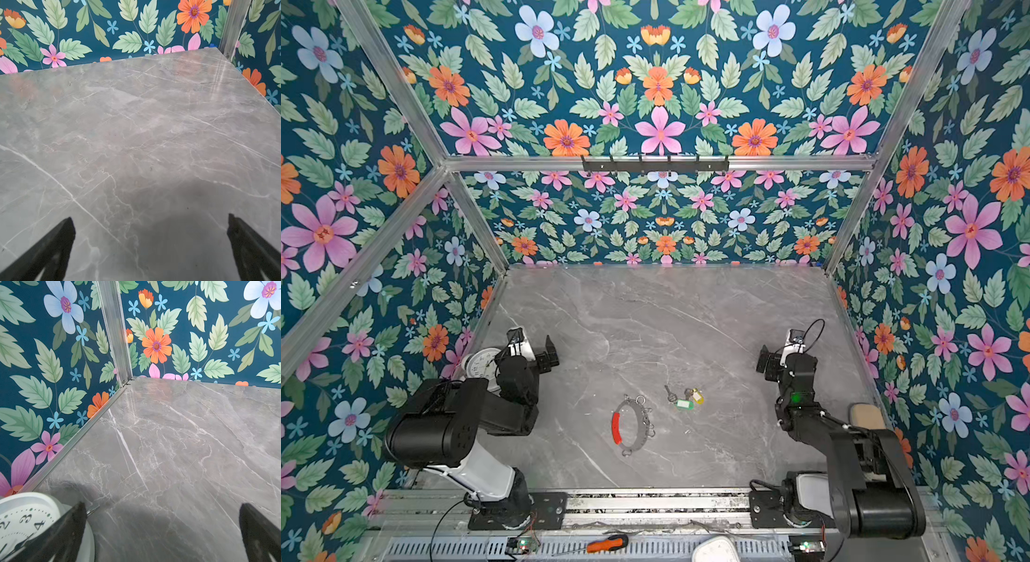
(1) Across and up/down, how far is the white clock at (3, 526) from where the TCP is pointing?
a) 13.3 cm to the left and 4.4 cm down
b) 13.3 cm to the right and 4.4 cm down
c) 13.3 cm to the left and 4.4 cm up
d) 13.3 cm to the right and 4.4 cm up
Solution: a) 13.3 cm to the left and 4.4 cm down
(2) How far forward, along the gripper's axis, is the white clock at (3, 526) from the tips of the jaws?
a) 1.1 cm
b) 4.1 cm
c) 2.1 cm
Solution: c) 2.1 cm
